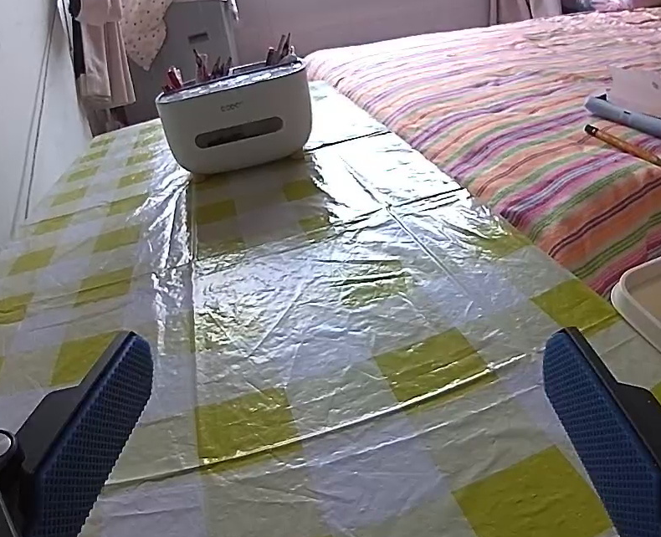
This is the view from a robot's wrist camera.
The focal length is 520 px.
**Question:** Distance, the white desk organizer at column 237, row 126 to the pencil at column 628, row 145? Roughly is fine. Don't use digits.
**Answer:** forty-seven centimetres

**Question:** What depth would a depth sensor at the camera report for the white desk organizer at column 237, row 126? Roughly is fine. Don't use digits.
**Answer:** sixty-two centimetres

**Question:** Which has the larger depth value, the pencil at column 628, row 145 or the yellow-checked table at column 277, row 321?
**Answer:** the pencil

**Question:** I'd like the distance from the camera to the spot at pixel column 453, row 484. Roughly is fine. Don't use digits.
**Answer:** twenty-two centimetres

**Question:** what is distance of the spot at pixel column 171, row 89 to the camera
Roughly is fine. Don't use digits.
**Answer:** sixty-seven centimetres

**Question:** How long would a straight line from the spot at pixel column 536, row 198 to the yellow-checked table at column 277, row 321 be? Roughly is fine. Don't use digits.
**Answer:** twenty-eight centimetres

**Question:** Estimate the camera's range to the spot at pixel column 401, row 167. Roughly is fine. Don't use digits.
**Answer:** fifty-eight centimetres

